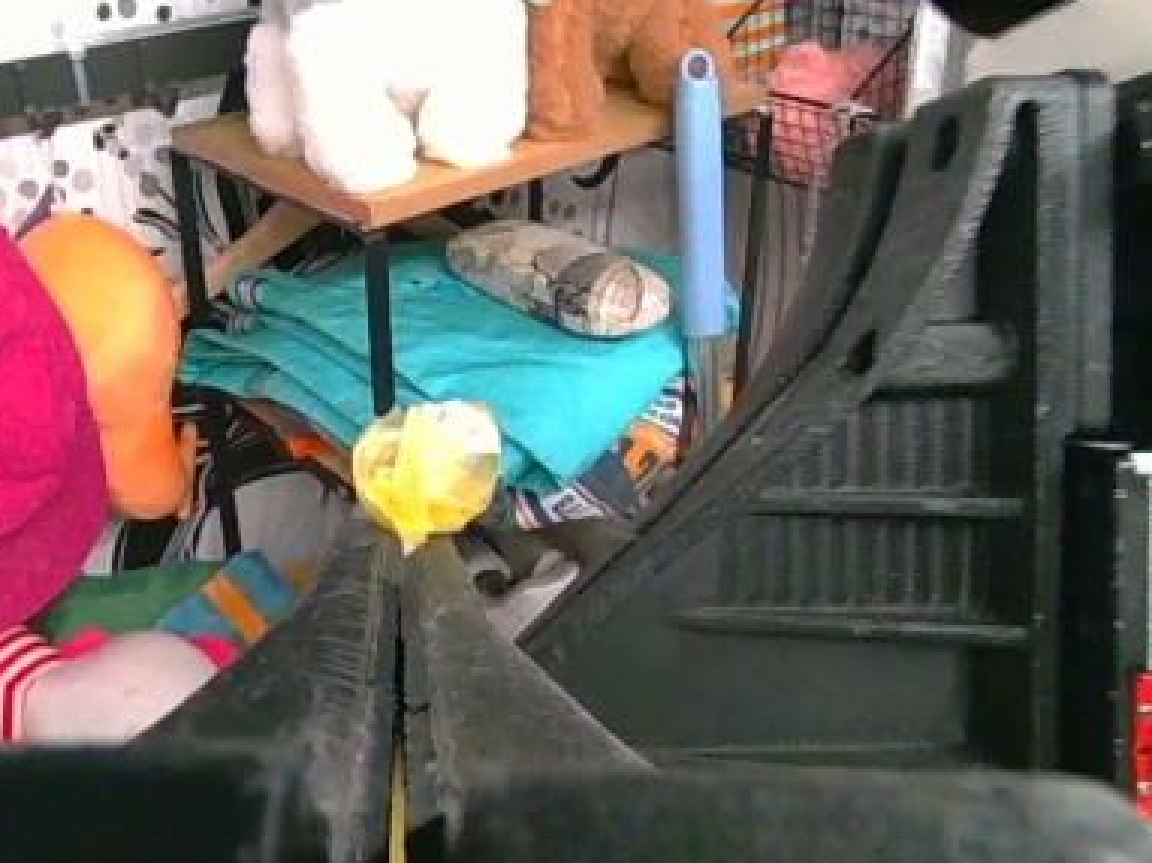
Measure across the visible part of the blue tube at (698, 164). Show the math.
Actual size ≈ 15.4 cm
Opposite edges: (696, 49), (703, 336)
Size in pixels = √((703 − 696)² + (336 − 49)²) = 287 px
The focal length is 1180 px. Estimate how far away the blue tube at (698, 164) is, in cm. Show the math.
Distance = focal length × actual size ÷ size in pixels = 1180 × 15.4 ÷ 287 = 63.3 cm
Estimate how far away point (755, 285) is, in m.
0.779
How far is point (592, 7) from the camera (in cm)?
61.4
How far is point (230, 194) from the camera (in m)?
0.769
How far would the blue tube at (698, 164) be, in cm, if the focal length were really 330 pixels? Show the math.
Distance = focal length × actual size ÷ size in pixels = 330 × 15.4 ÷ 287 = 17.7 cm
